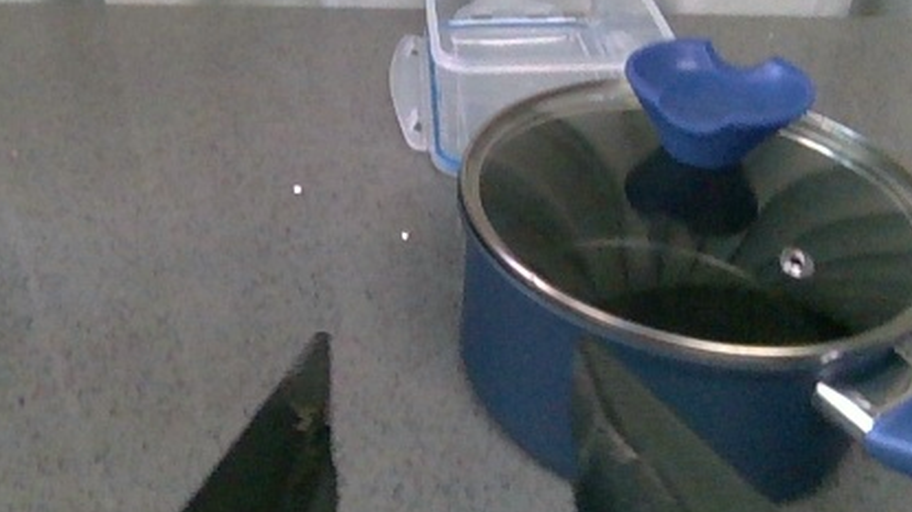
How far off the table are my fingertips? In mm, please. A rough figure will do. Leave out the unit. 203
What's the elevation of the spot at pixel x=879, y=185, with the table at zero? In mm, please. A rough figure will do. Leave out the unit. 94
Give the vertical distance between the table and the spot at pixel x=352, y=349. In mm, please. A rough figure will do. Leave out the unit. 0
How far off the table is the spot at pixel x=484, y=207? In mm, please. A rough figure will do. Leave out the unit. 92
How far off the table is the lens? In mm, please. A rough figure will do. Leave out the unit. 276
